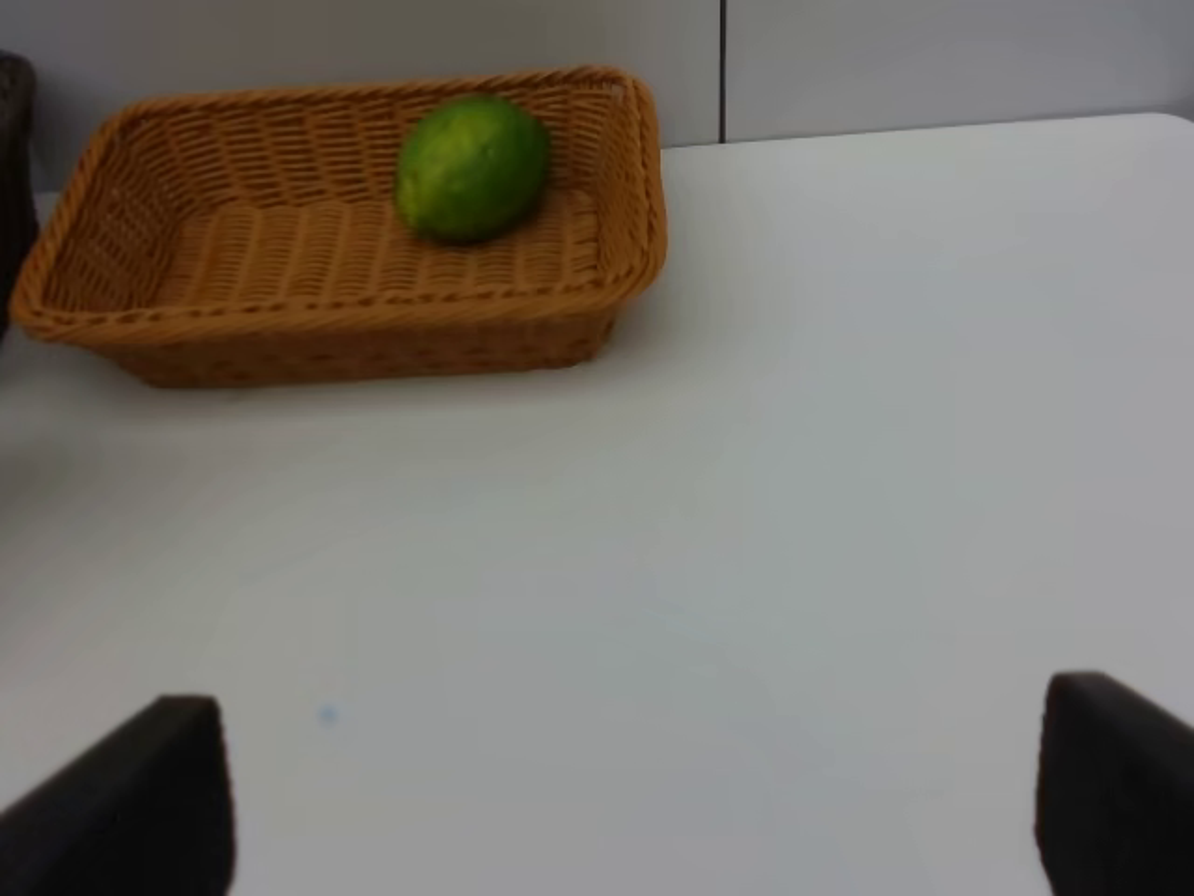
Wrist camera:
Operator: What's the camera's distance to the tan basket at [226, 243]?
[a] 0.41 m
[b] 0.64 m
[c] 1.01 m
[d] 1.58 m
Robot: [b] 0.64 m
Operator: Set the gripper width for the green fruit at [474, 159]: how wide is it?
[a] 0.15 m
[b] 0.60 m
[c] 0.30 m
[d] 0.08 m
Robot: [d] 0.08 m
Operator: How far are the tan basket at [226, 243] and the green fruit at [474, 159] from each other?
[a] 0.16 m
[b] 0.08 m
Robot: [a] 0.16 m
